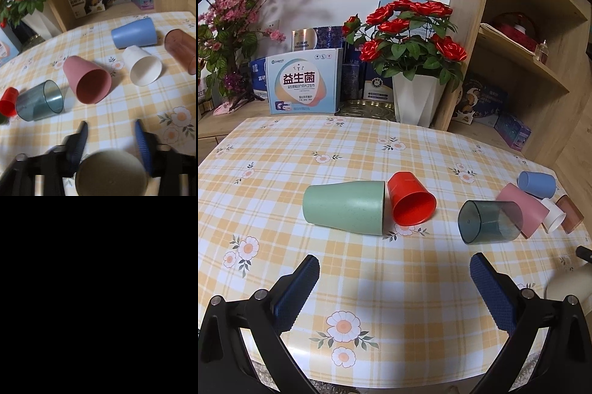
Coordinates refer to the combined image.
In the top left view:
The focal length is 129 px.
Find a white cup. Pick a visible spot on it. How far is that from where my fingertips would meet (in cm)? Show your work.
Where the fingertips would meet: at (111, 129), depth ≈ 12.9 cm
White cup: at (144, 67), depth ≈ 23.1 cm
Forward = object depth − fingertip depth = 23.1 − 12.9 = 10.2 cm
Right of the fingertips ≈ 6.1 cm
Down from the fingertips ≈ -8.6 cm
Straight-line distance = √(forward² + right² + down²) = √(10.2² + 6.1² + (-8.6)²) = 14.7 cm
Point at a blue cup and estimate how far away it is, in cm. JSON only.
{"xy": [134, 34], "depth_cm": 27.3}
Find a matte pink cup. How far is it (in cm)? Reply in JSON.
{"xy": [87, 80], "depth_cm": 27.3}
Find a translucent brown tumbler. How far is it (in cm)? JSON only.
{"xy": [187, 51], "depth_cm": 20.3}
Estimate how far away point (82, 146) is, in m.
0.096
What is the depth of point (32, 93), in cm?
21.5
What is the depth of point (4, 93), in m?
0.272
